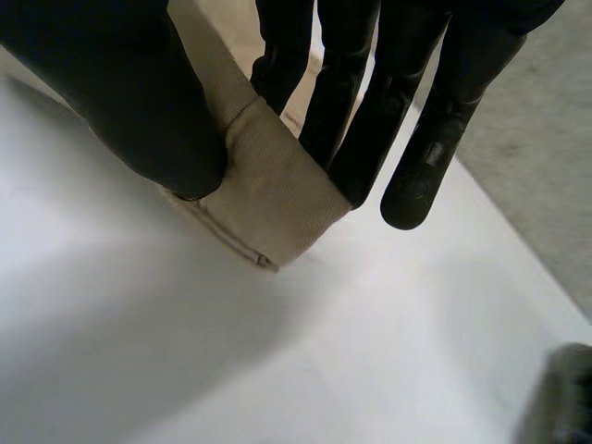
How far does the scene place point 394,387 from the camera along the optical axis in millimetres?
228

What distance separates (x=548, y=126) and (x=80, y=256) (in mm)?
647

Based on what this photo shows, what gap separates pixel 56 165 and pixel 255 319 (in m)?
0.128

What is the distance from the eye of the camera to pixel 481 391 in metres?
0.279

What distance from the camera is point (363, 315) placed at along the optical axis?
25.1cm

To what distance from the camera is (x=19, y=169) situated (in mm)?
168

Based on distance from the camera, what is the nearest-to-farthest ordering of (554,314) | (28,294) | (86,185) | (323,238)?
(28,294)
(86,185)
(323,238)
(554,314)

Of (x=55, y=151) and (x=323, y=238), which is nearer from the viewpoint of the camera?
(x=55, y=151)

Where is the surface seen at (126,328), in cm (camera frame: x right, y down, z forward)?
(-7.1, 4.7, 15.6)

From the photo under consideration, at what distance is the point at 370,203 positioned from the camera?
1.133ft

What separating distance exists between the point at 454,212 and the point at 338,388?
1.119ft

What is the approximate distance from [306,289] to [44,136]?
0.553ft

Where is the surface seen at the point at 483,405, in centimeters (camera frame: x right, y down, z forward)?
(14.3, 14.0, 27.1)

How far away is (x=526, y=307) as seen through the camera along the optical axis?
0.433 m

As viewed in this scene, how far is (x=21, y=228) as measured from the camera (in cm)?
15.4

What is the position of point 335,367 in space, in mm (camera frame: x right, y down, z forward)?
(25, 86, 210)

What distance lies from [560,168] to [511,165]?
0.219ft

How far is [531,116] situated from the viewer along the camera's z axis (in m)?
0.567

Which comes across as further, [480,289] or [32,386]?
[480,289]

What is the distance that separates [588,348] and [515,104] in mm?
395

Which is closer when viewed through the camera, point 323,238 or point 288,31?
point 288,31

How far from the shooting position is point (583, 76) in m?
0.520

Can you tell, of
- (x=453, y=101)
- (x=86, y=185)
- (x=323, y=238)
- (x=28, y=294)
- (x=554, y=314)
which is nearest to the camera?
(x=453, y=101)
